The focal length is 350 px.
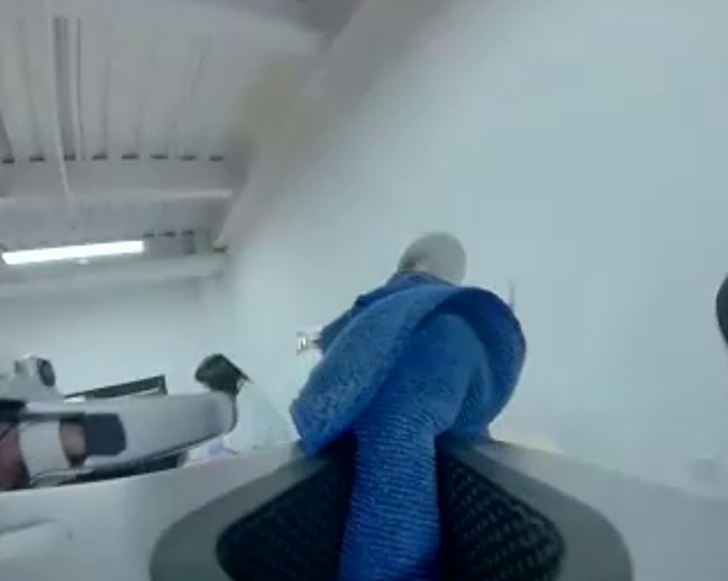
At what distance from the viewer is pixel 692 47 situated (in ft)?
1.599

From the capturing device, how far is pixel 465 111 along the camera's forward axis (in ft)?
3.473

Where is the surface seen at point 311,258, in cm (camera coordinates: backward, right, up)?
(-197.5, -30.3, 18.2)

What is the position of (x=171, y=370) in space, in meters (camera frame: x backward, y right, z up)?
(-3.538, -2.090, -0.874)

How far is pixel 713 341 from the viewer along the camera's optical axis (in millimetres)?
582

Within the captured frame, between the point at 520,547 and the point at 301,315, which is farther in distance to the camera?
the point at 301,315

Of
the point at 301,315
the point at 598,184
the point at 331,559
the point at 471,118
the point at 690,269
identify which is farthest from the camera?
the point at 301,315

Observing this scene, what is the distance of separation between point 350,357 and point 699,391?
0.998 metres

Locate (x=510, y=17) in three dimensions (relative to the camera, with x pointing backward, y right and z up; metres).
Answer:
(-0.845, 0.443, 0.864)

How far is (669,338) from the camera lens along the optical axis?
66.8 centimetres

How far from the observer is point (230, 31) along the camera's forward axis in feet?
4.203

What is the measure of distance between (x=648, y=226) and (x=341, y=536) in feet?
3.098

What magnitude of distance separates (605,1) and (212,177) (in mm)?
2721

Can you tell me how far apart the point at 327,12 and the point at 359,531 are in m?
2.030

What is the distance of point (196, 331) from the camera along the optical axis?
3.734 m

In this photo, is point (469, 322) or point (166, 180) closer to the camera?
point (469, 322)

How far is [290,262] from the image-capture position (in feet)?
7.161

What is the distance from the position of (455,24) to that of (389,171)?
0.628m

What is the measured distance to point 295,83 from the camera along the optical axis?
76.82 inches

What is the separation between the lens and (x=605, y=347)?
2.653ft

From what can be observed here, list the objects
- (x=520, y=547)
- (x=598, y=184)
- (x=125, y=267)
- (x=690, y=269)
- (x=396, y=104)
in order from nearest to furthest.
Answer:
(x=520, y=547) → (x=690, y=269) → (x=598, y=184) → (x=396, y=104) → (x=125, y=267)

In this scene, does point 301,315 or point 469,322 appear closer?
point 469,322

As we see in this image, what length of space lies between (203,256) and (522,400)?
3.339 m
